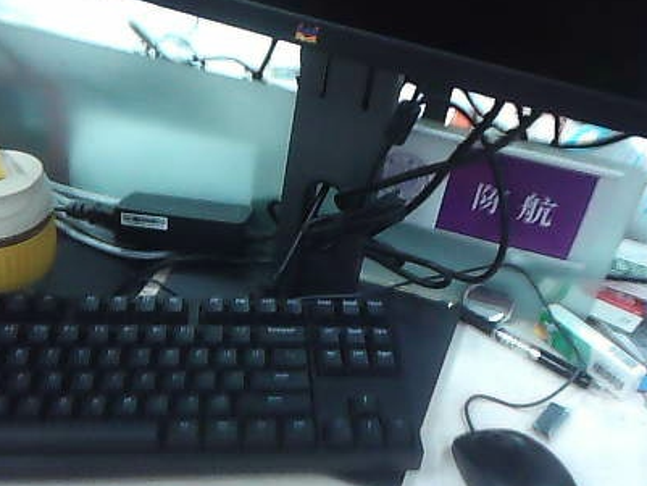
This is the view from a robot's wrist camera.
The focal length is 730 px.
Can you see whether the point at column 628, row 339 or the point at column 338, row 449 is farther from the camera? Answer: the point at column 628, row 339
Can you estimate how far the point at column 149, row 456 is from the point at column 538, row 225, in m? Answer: ~0.350 m
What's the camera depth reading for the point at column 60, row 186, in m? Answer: ~0.701 m
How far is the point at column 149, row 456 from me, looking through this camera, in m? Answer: ~0.445 m
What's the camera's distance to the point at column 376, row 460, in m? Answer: ~0.465 m
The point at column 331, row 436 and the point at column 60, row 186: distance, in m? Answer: ~0.392 m
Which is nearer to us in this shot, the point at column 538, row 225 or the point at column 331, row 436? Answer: the point at column 331, row 436
